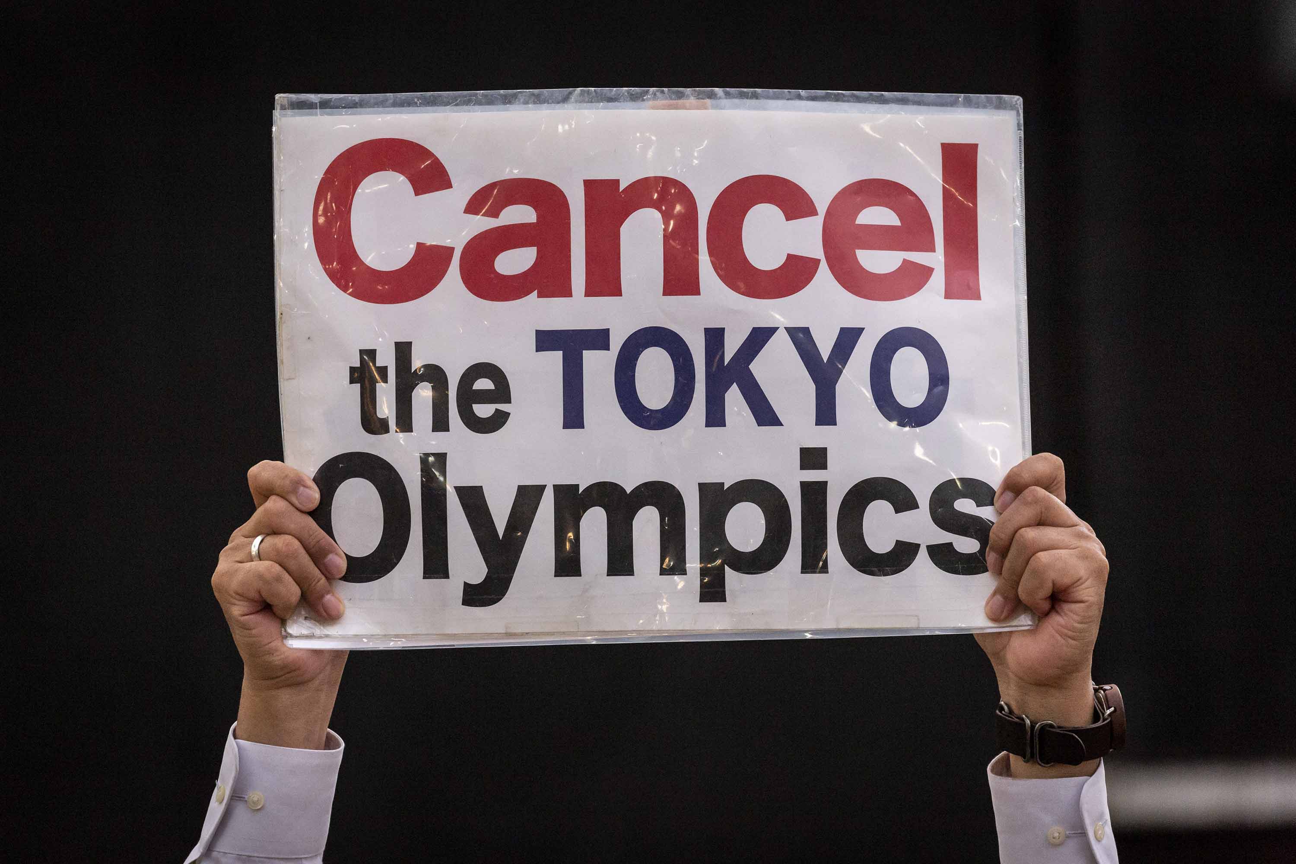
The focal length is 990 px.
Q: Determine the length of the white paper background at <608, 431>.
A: ~419 mm
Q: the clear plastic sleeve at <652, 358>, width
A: ~423 mm
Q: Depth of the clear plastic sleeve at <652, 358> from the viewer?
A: ~562 mm
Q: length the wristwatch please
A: ~74 mm
